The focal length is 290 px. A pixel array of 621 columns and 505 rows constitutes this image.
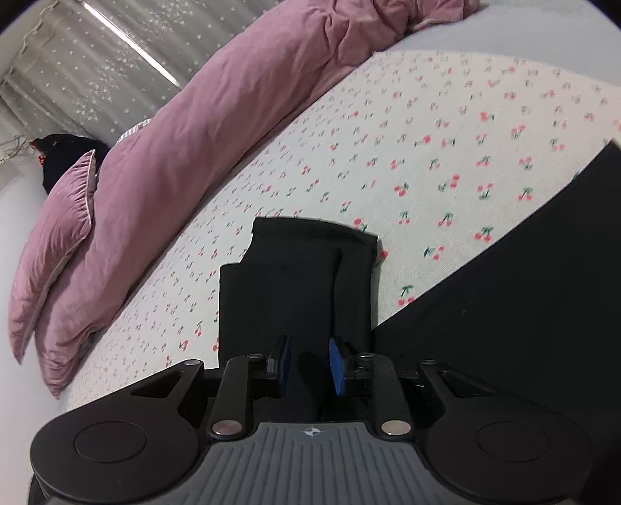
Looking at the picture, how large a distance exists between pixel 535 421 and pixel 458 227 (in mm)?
124

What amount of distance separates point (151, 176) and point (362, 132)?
374 millimetres

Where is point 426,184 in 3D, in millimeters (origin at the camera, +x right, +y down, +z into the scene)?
(78, -62, 182)

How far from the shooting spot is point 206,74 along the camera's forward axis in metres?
0.433

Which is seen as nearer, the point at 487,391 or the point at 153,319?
the point at 487,391

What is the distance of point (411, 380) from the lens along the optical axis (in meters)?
0.081

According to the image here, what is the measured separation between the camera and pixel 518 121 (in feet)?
0.504

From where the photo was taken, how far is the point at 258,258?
8.14 inches

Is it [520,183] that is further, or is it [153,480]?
[520,183]

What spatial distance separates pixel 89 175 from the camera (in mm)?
536

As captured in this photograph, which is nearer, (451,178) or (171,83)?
(451,178)

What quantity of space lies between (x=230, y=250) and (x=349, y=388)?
0.832ft

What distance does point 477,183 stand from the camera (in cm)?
15.4

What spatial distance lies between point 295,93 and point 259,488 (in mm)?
545

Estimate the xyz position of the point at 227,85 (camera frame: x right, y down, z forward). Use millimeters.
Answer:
(-155, -335, 413)

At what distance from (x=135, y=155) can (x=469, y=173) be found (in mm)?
560

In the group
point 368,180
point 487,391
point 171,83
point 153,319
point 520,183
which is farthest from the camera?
point 171,83

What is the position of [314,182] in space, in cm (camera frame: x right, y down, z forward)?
(0.0, -9.1, 27.8)

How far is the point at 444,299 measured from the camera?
0.132 m

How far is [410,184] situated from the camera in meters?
0.191

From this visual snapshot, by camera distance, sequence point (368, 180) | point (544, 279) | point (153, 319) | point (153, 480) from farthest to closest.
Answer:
1. point (153, 319)
2. point (368, 180)
3. point (544, 279)
4. point (153, 480)

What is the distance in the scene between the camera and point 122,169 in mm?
470

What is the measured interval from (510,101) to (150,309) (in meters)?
0.520
